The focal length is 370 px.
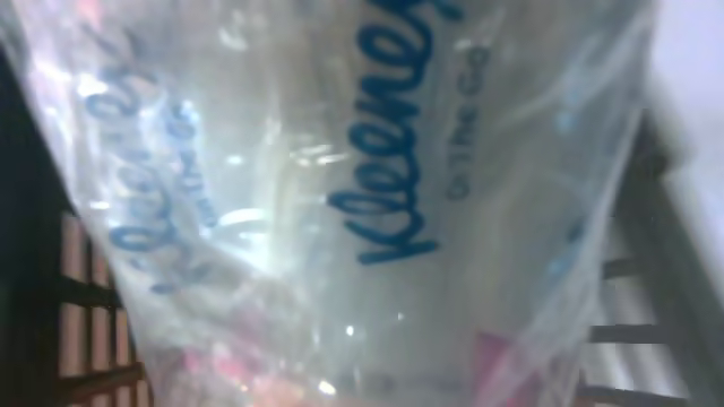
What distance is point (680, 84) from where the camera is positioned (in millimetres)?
298

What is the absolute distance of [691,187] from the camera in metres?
0.287

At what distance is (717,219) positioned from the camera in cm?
27.7
